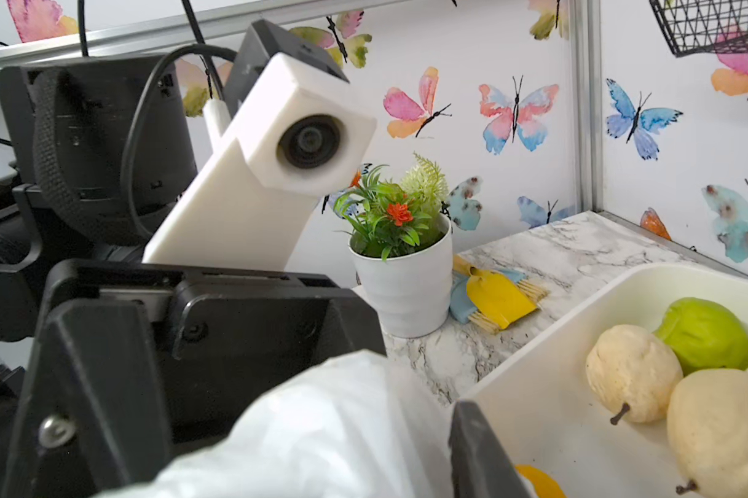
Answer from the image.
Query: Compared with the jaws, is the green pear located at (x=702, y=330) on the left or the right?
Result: right
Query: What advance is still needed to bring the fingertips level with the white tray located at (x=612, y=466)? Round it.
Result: 0.14 meters
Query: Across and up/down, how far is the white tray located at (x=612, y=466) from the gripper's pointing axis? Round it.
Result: right by 0.18 meters, down by 0.23 meters
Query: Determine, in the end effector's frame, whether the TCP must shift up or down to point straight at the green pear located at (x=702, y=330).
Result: down
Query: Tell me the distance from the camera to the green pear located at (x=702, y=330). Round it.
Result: 0.35 meters
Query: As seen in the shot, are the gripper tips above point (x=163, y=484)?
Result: yes
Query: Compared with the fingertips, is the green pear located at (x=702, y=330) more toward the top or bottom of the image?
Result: top
